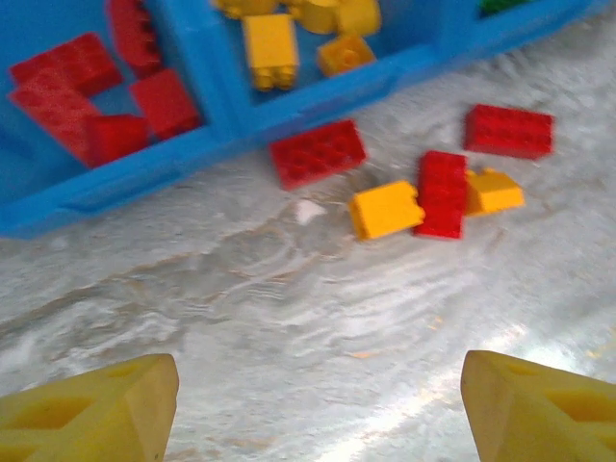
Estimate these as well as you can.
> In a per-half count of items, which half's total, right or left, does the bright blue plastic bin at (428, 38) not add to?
Left
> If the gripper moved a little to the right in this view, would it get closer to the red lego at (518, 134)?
Yes
